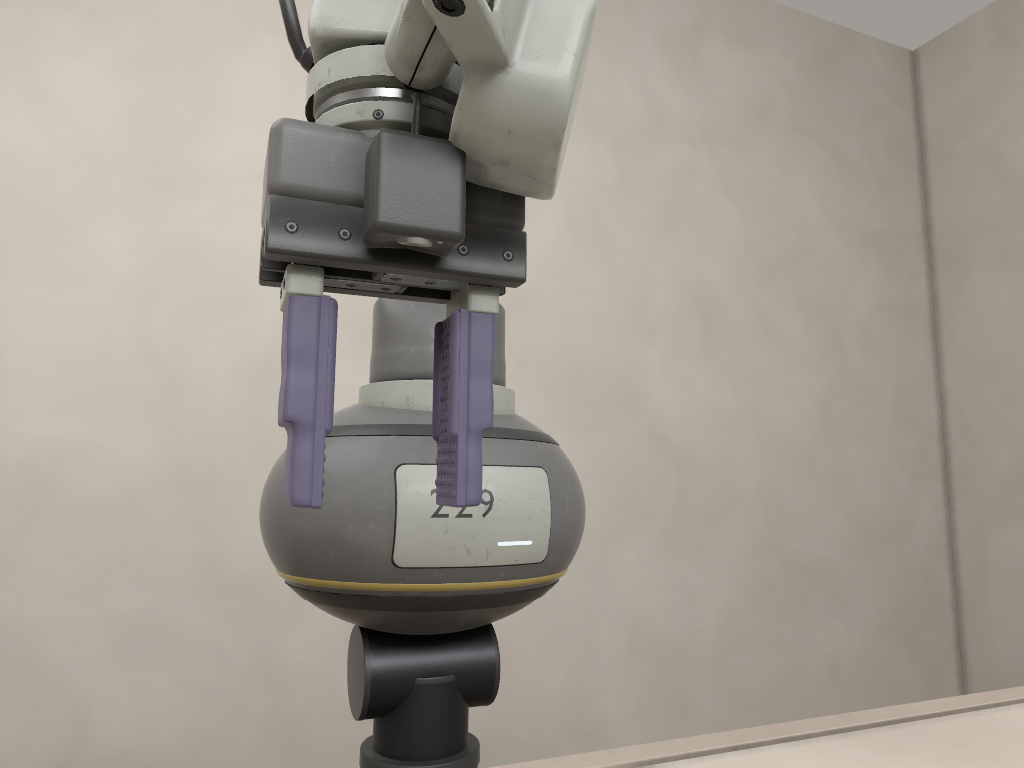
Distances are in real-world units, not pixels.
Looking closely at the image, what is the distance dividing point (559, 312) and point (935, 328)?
6.101ft

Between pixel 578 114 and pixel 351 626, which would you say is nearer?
pixel 351 626

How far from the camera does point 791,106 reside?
297.9 centimetres

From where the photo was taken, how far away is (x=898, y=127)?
10.603 ft

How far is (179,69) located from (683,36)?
1.85 metres

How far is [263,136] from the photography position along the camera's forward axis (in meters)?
2.10

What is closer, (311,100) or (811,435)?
(311,100)

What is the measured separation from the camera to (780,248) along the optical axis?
2.85 m

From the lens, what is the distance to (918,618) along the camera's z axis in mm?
2884

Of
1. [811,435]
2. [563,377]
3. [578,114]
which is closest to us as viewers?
[563,377]

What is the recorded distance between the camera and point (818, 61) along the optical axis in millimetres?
3080

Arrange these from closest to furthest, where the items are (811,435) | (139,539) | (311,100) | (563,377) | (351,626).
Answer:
(311,100)
(139,539)
(351,626)
(563,377)
(811,435)

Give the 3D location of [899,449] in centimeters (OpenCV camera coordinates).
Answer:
(161.2, 27.3, 296.7)

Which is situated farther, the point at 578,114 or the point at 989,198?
the point at 989,198

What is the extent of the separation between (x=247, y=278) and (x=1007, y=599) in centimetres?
302.4

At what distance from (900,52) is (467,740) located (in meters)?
3.70

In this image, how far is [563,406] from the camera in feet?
7.79

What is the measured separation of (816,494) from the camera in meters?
2.76

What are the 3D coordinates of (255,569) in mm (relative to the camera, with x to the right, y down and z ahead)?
(-697, 504, 1937)

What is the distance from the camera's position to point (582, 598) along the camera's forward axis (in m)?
2.31

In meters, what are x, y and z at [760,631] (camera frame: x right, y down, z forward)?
(0.895, 0.892, 2.569)

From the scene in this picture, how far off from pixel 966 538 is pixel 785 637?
993 millimetres

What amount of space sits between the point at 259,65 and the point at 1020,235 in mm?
2889
